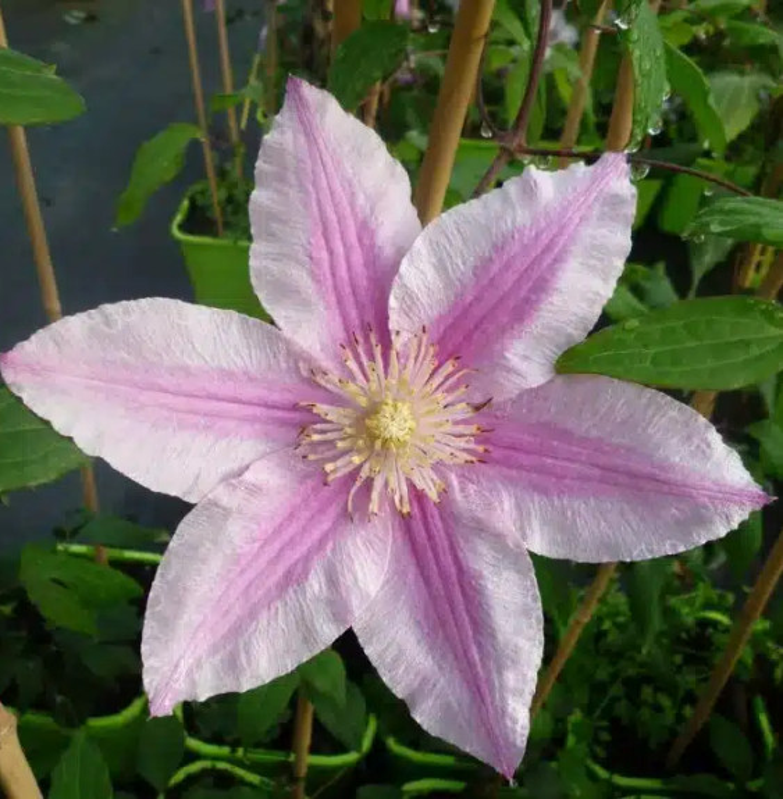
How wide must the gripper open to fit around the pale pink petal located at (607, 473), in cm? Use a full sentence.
The true width of the pale pink petal located at (607, 473) is 3.5 cm.

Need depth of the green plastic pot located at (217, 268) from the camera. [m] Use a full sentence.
From where the picture was taken, the green plastic pot located at (217, 268) is about 0.749 m away.

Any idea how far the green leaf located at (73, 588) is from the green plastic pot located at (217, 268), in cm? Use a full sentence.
The estimated distance from the green plastic pot located at (217, 268) to the green leaf located at (73, 588) is 36.9 cm.

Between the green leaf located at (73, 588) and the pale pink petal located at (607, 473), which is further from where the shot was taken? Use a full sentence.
Between the pale pink petal located at (607, 473) and the green leaf located at (73, 588), the one lying at greater depth is the green leaf.

